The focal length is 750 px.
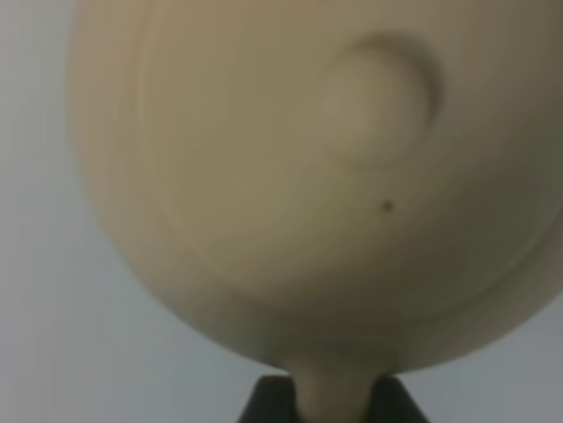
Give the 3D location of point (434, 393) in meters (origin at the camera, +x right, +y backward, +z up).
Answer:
(0.053, -0.262, -0.063)

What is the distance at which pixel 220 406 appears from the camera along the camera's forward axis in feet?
0.944

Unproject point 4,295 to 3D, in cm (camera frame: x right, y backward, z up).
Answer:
(-10.2, -28.4, -3.1)

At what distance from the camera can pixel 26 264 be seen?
0.921 ft

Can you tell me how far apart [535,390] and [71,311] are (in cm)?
16.9

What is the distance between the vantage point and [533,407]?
0.852ft

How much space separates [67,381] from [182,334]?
0.048m

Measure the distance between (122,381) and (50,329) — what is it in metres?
0.033

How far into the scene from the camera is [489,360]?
25.8cm

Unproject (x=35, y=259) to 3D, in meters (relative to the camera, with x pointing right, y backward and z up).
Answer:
(-0.090, -0.280, -0.018)

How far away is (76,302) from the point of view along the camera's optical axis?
28.4 cm

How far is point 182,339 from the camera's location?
28.5cm

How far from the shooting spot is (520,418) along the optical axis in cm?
26.1

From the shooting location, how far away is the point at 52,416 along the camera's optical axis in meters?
0.295

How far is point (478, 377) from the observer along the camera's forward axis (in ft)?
0.849
